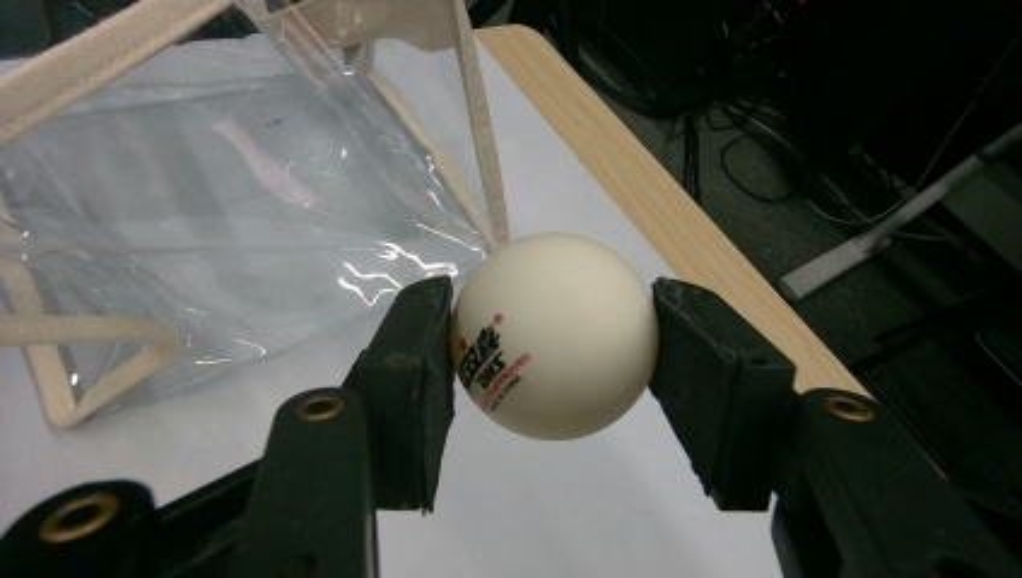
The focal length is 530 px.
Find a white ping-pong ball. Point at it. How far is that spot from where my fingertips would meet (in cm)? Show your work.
Where the fingertips would meet: pixel (551, 318), depth ~ 11.2 cm
White ping-pong ball: pixel (555, 316), depth ~ 8.1 cm
Forward = object depth - fingertip depth = 8.1 - 11.2 = -3.1 cm
Right of the fingertips ~ -0.2 cm
Down from the fingertips ~ -0.2 cm
Distance = sqrt(forward**2 + right**2 + down**2) = sqrt((-3.1)**2 + (-0.2)**2 + (-0.2)**2) = 3.1 cm
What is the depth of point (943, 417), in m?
1.234
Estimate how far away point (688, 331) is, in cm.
8.1
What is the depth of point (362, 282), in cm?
31.2
